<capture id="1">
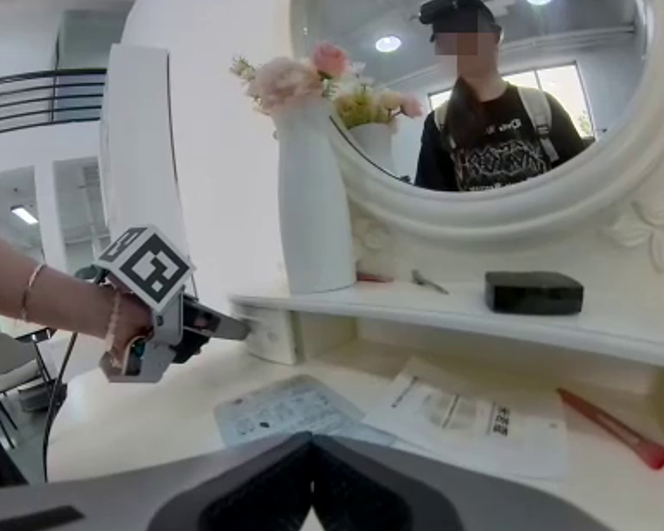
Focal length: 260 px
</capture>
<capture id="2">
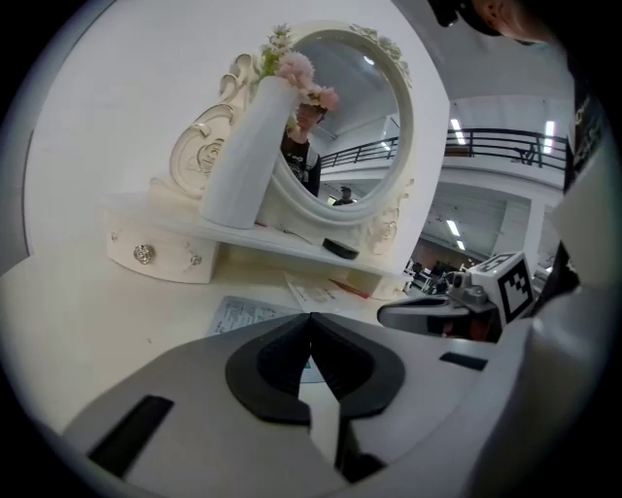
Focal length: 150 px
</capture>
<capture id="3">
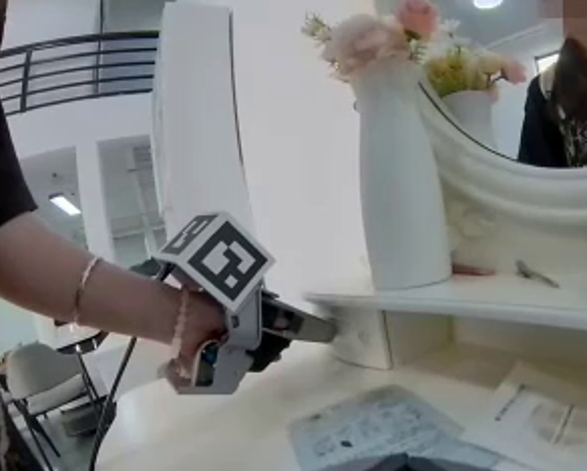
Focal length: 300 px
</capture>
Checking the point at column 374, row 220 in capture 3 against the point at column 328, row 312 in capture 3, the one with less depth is the point at column 374, row 220 in capture 3.
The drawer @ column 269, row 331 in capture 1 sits 0.324 meters from the camera.
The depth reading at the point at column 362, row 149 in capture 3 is 0.320 meters.
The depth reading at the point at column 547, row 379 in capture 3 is 0.167 meters.
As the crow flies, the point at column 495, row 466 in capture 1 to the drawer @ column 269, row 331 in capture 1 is 0.281 meters.
